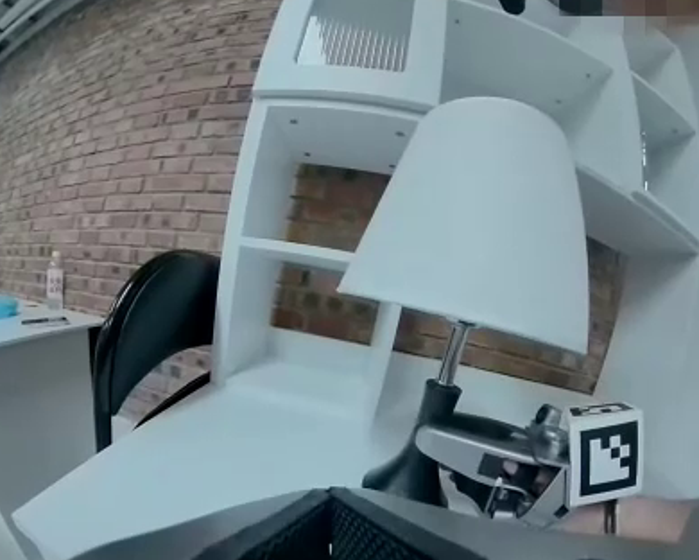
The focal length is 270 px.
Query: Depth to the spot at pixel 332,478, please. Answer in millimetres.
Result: 250 mm
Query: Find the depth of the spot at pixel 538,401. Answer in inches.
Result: 24.0 in
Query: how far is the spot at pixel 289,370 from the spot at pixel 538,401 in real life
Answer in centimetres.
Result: 65.9 cm
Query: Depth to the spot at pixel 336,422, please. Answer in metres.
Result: 0.375 m
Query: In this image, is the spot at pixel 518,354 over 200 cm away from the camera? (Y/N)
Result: N
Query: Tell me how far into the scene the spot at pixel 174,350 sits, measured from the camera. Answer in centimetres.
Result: 38.7 cm
